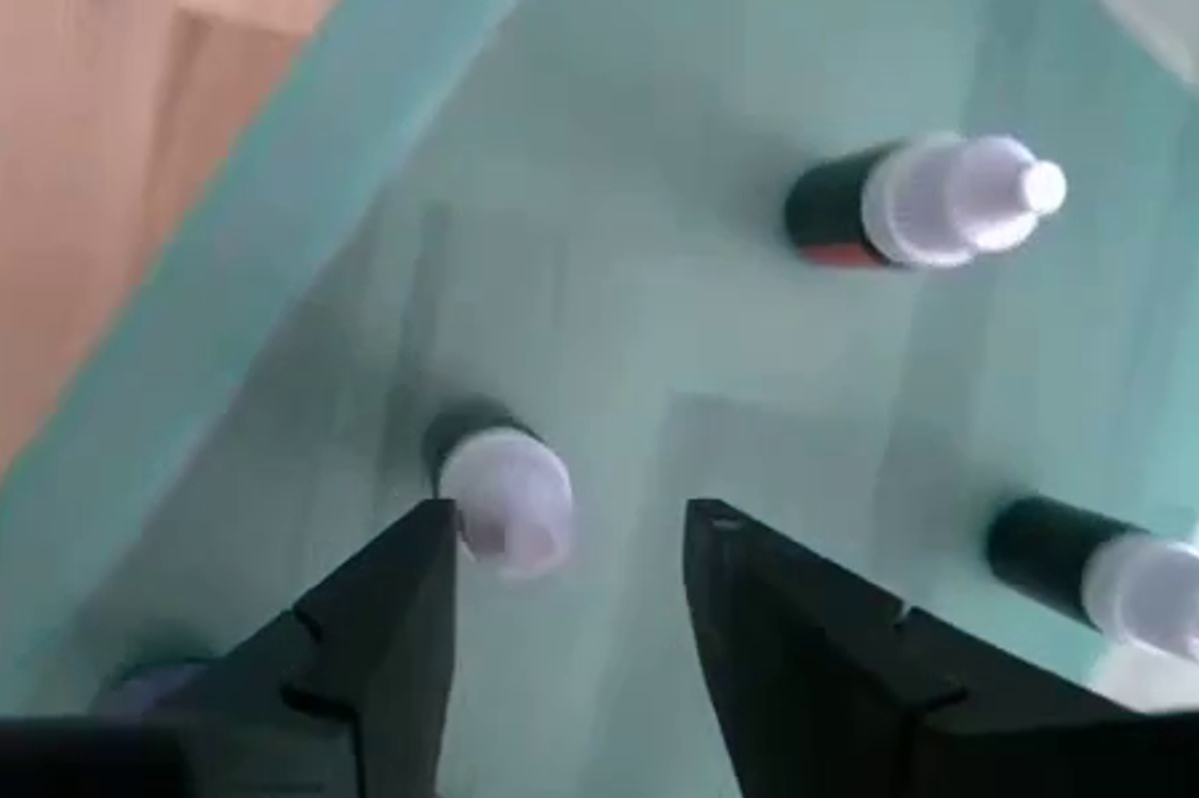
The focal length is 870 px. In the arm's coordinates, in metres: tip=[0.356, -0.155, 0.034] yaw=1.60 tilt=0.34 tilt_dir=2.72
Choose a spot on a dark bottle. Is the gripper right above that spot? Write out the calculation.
Dark bottle: at (498, 495)
Spot straight below the gripper: (560, 513)
Offset right in the image ≈ -0.009 m
Offset up in the image ≈ 0.002 m
Image right, in the arm's axes = (cos(yaw), sin(yaw)) = (cos(1.60), sin(1.60)) = (-0.029, 1.000)
Image up, in the arm's axes = (-sin(yaw), cos(yaw)) = (-1.000, -0.029)
Move = offset right × image right + offset up × image up = -0.009 × (-0.029, 1.000) + 0.002 × (-1.000, -0.029) = (-0.002, -0.009) m
New position = tip + move = (0.356, -0.155) + (-0.002, -0.009) = (0.354, -0.164) m
Length of the move = √((-0.002)² + (-0.009)²) = 0.009 m
Lined up (within 0.02 m)? 0.009 < 0.02, so yes
